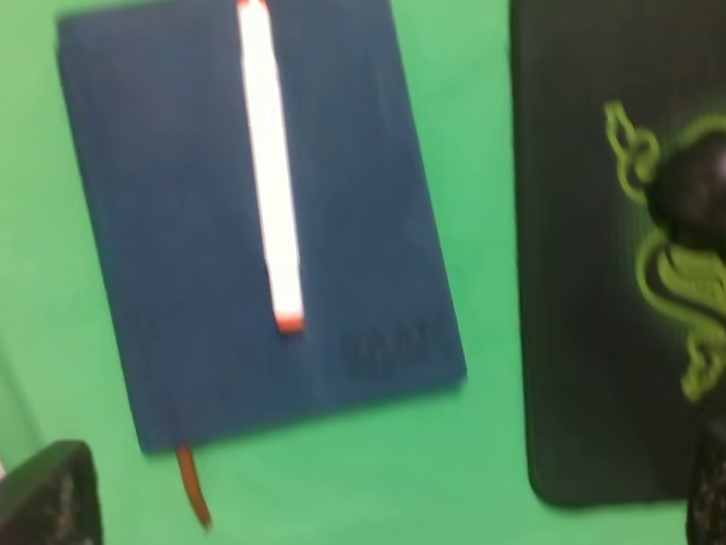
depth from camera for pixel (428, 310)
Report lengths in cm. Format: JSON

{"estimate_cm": 37.2}

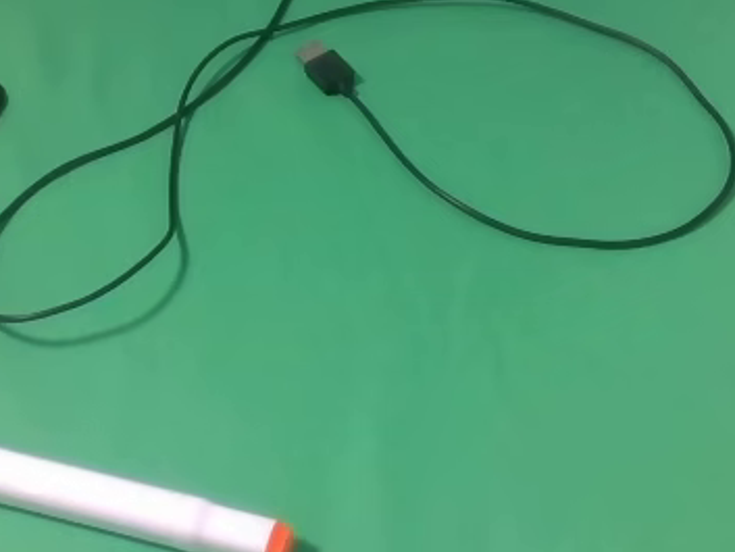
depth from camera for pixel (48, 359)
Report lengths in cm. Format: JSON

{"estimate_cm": 46.7}

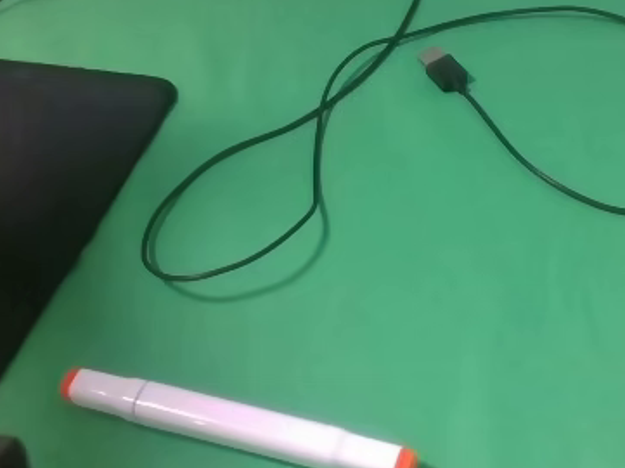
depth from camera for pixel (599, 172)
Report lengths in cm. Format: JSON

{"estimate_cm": 49.6}

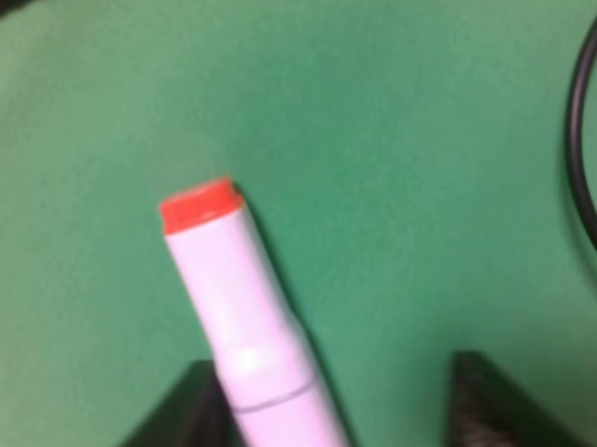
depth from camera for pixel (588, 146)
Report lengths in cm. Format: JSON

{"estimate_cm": 12.1}

